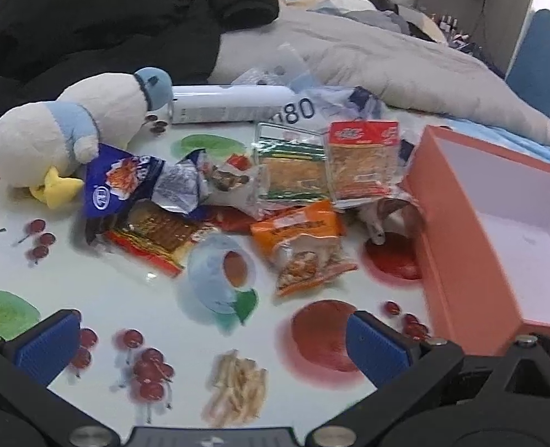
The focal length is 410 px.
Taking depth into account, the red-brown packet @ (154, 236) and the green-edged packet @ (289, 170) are 19.5 centimetres apart.
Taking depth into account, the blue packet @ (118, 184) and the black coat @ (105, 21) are 36.7 centimetres apart.
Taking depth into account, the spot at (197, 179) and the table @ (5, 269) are 23.3 centimetres apart.
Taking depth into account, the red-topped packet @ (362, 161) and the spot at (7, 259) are 43.6 centimetres apart.
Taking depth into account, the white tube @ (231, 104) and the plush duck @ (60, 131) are 29.3 centimetres apart.
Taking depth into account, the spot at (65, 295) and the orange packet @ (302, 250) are 23.1 centimetres apart.
